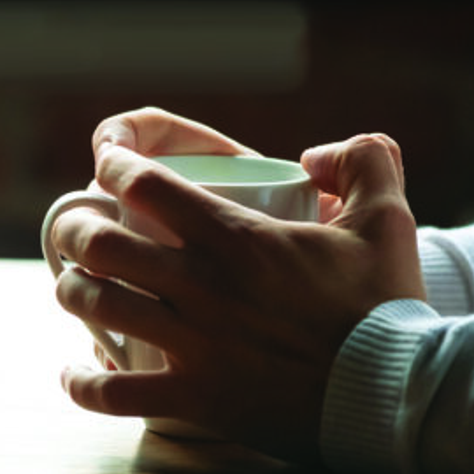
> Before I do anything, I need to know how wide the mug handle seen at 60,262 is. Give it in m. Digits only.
0.036
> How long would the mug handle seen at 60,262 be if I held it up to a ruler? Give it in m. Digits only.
0.077
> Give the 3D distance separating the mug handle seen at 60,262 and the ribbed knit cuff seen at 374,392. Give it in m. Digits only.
0.149
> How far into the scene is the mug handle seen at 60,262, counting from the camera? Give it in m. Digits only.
0.843
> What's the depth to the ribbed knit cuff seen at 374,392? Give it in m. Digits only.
0.767
